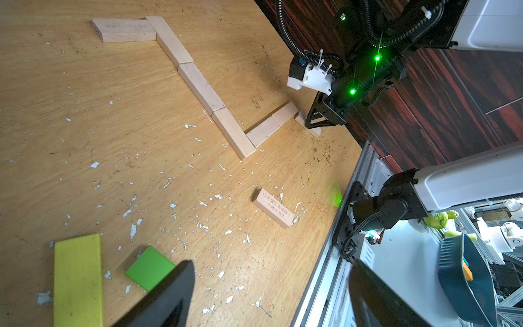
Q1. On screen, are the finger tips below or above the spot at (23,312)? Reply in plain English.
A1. The finger tips appear above the spot at (23,312) in the picture.

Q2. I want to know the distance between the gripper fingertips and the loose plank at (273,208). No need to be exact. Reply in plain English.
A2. Straight-line range from the fingertips to the loose plank at (273,208): 21 cm.

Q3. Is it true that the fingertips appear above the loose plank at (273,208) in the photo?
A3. No.

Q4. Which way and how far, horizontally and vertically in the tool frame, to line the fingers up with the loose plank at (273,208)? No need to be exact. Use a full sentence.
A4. In the gripper's frame, pointing the fingers straight at the loose plank at (273,208) calls for a shift of 1 cm right and 11 cm down.

